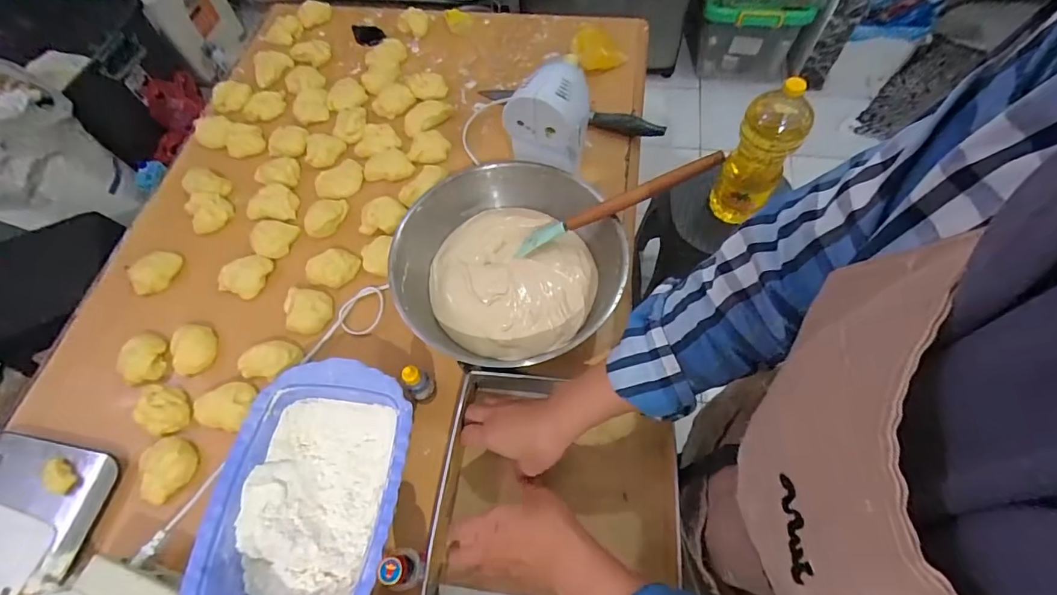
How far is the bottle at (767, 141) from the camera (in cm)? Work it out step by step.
Opposite edges: (803, 78), (719, 220)
Actual span ≈ 30.0 cm
Span in the image = sqrt((803 - 719)^2 + (220 - 78)^2) = 165 px
Focal length ≈ 480 px
Depth = focal length * actual span / span in the image = 480 * 30.0 / 165 = 87.3 cm
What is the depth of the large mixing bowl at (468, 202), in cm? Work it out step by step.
Opposite edges: (387, 268), (629, 268)
Actual span ≈ 29.4 cm
Span in the image = 629 - 387 = 242 px
Depth = focal length * actual span / span in the image = 480 * 29.4 / 242 = 58.3 cm
